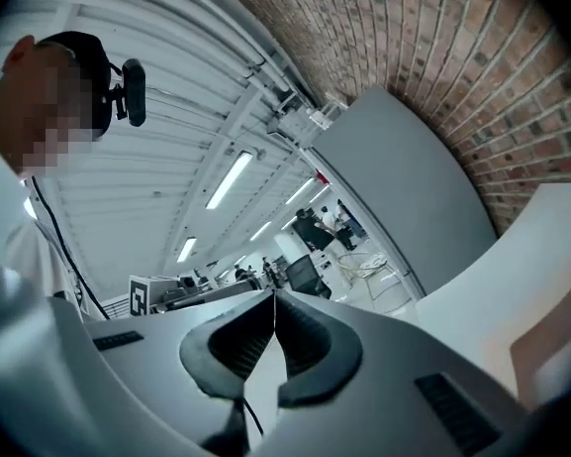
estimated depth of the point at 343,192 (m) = 0.7
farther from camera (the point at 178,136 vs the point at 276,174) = point at 276,174
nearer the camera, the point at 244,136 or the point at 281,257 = point at 244,136
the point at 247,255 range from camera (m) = 3.7
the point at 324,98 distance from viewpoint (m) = 1.4
